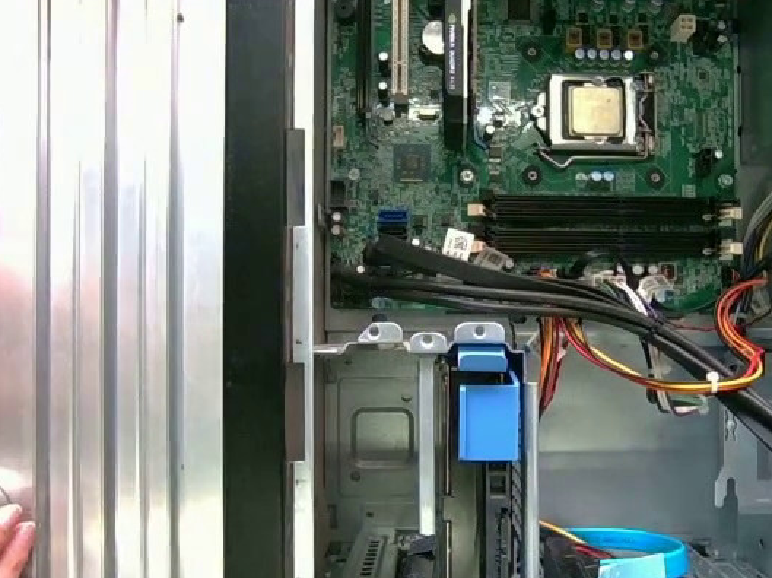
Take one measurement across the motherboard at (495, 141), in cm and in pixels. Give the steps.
Physical size ≈ 24.4 cm
Edge pixels: (329, 141), (734, 141)
Apparent size = 734 - 329 = 405 px
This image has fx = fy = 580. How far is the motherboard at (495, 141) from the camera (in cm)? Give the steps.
Distance from the camera = focal length · physical size / apparent size = 580 · 24.4 / 405 = 34.9 cm
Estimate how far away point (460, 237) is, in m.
0.27
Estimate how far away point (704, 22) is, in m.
0.35
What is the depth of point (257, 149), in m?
0.18
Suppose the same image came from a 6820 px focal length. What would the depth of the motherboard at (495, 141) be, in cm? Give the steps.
Distance from the camera = focal length · physical size / apparent size = 6820 · 24.4 / 405 = 410.9 cm
